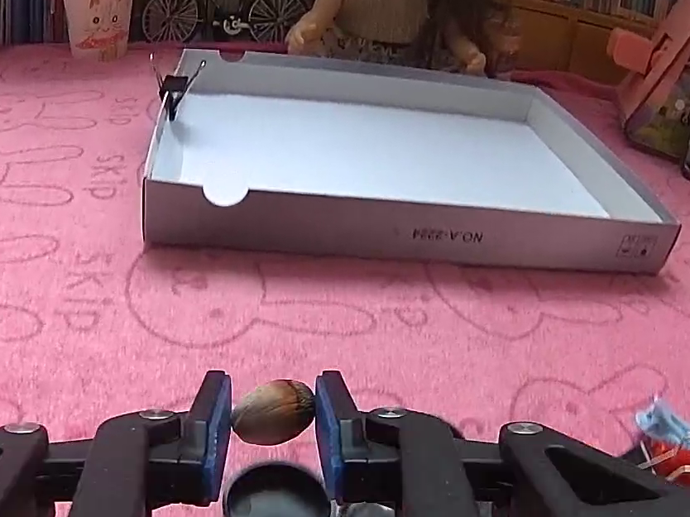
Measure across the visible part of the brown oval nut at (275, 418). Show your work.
Physical size: about 1.6 cm
Edges: (262, 384), (285, 442)
Size in the image = sqrt((285 - 262)^2 + (442 - 384)^2) = 62 px
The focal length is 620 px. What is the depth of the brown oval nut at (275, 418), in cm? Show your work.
Distance from the camera = focal length * physical size / size in the image = 620 * 1.6 / 62 = 16.0 cm
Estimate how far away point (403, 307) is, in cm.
27.6
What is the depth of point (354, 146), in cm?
42.1
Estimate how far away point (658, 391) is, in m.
0.24
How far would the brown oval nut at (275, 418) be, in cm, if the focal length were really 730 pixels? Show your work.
Distance from the camera = focal length * physical size / size in the image = 730 * 1.6 / 62 = 18.8 cm
